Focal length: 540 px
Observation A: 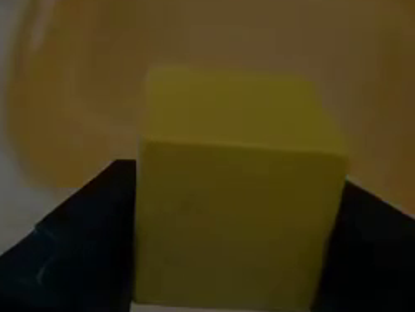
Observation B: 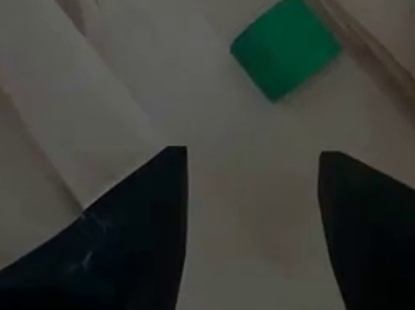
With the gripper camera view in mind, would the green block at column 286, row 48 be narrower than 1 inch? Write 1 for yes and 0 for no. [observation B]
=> 0
